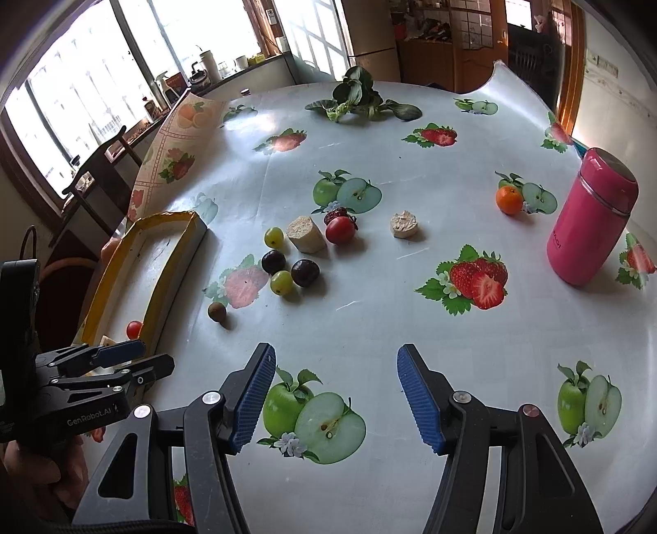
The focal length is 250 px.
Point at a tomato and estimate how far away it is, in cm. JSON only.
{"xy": [341, 230], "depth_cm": 26.9}
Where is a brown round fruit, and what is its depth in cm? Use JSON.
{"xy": [304, 271], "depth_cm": 25.1}
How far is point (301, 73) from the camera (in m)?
1.340
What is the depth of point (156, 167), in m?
0.416
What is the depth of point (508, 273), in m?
0.209
